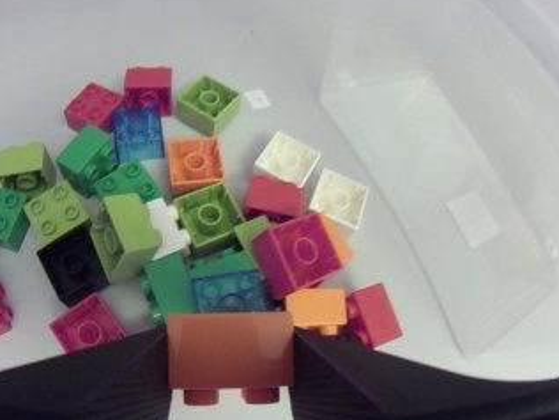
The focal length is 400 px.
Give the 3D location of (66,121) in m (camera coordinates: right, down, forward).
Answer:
(-0.144, -0.063, 0.243)

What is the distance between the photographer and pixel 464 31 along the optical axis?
0.15m

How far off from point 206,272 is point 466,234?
0.14 m

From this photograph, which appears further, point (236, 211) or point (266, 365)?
point (236, 211)

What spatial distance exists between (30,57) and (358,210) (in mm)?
289

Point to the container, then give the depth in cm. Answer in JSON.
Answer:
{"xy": [448, 133], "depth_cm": 19.2}

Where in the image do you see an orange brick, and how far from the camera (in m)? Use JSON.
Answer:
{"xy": [230, 351], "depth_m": 0.092}

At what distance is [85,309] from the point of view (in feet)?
0.60

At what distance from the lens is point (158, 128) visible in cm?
24.3

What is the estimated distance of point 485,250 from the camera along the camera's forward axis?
19.3cm

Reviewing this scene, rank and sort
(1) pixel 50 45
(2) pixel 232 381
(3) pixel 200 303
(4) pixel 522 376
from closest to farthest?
1. (2) pixel 232 381
2. (3) pixel 200 303
3. (4) pixel 522 376
4. (1) pixel 50 45

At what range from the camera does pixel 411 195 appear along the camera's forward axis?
24.5 cm

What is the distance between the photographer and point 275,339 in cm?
9.4

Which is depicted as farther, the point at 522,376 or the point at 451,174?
the point at 522,376

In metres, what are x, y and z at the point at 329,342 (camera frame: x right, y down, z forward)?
(0.011, 0.028, 0.083)

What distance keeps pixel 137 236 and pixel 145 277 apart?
2.4cm

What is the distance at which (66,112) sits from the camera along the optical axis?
23.5cm

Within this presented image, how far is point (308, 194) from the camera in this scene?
0.26 meters

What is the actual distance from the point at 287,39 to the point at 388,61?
0.15 m
